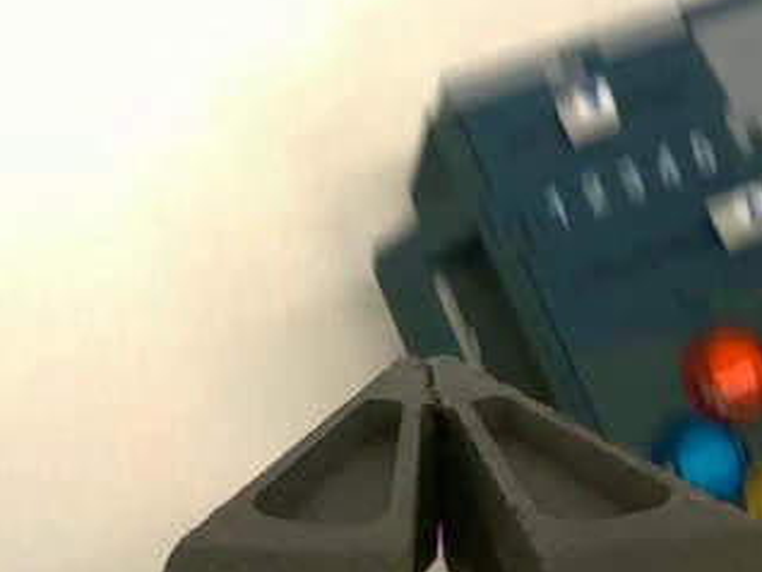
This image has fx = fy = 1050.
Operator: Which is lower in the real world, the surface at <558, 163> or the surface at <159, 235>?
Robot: the surface at <159, 235>
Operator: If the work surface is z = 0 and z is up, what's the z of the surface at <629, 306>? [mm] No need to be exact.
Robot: approximately 87 millimeters
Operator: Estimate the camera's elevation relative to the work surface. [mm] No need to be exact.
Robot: approximately 430 millimeters
